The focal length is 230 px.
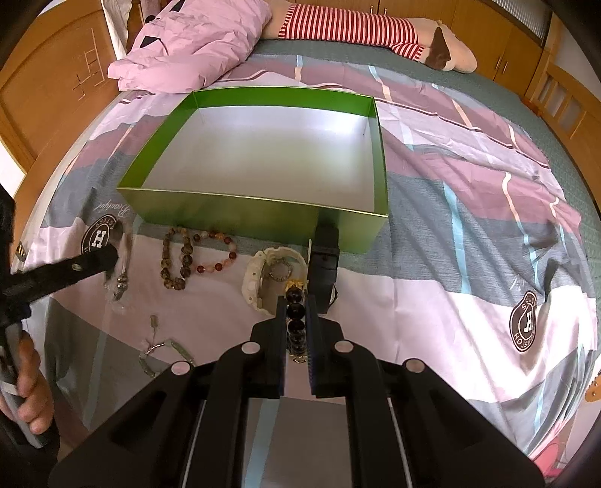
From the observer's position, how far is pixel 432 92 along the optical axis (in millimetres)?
414

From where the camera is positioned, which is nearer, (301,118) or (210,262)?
(210,262)

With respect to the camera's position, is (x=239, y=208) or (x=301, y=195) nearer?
(x=239, y=208)

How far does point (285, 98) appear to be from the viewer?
27.9 cm

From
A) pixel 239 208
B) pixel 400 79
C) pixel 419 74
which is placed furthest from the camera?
pixel 419 74

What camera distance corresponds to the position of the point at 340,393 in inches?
2.55

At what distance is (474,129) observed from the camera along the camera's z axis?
1.180ft

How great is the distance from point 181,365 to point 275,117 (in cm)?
33.8

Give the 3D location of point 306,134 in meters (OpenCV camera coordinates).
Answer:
(0.013, -0.163, 0.314)

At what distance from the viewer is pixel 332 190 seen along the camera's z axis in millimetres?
265

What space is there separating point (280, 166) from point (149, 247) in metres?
0.192

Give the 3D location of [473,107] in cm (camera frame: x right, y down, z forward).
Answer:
(47.2, -36.8, 40.3)

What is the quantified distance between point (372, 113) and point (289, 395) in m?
0.333

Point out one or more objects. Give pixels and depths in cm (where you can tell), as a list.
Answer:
- dark bead bracelet (295, 311)
- white watch (259, 277): 18.5 cm

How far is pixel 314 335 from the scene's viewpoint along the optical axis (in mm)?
82

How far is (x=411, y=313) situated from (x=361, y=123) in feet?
0.855

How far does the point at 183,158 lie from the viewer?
11.67 inches

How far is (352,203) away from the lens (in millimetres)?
257
